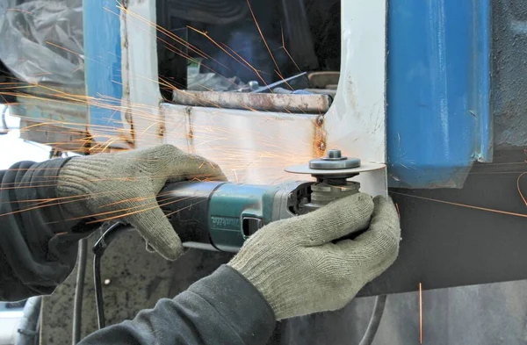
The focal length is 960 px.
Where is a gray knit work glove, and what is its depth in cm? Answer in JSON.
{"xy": [318, 260], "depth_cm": 113.5}
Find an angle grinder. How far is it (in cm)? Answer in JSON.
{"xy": [256, 202], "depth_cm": 124.3}
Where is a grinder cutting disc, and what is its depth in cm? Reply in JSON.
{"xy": [334, 166], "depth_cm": 117.0}
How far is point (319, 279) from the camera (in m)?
1.134
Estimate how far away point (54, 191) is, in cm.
139.6
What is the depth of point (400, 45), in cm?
124.3
